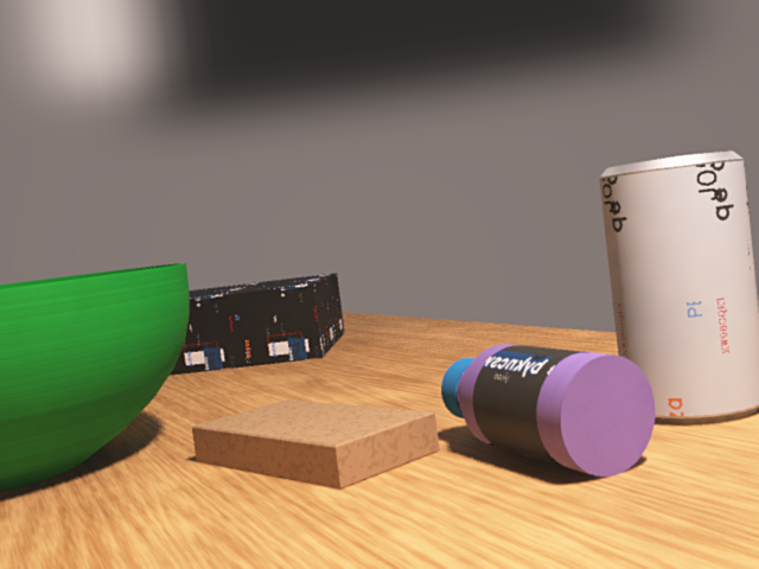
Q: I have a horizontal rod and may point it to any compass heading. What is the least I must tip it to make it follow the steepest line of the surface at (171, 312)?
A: 83 deg
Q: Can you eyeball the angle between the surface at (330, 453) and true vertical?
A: 1 deg
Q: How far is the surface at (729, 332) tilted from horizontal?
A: 90 deg
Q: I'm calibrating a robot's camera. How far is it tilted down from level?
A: 4 deg
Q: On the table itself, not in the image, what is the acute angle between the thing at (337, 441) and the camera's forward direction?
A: 44 deg
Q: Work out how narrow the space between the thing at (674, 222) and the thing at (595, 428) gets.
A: 3.9 cm
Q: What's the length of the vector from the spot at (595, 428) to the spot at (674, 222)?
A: 11.1 cm
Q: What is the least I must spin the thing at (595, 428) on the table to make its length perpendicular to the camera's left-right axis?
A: 26 deg
